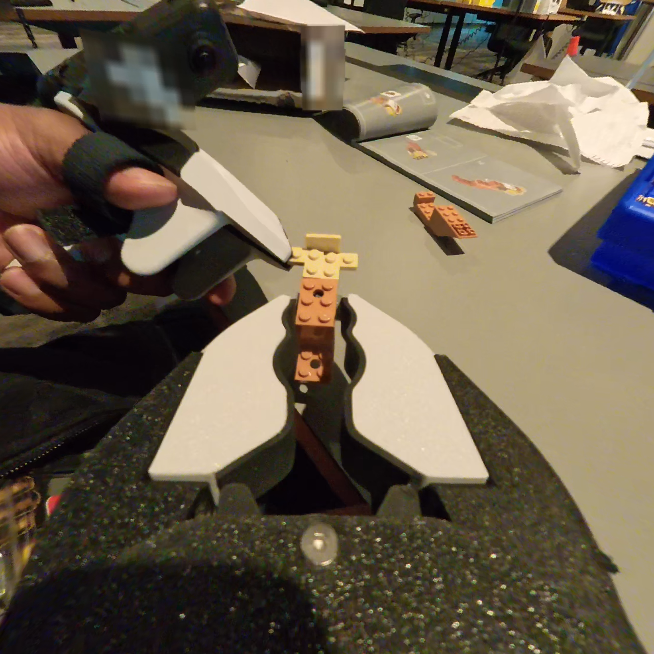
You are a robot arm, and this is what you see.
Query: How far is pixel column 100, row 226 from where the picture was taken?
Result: 14.2 centimetres.
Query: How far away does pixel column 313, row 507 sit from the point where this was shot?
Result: 13.1 centimetres.
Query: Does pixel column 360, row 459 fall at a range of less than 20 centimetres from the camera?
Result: Yes.
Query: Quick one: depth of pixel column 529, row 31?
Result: 350.1 centimetres.
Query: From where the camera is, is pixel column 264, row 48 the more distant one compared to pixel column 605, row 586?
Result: Yes.
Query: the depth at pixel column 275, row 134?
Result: 38.3 centimetres.
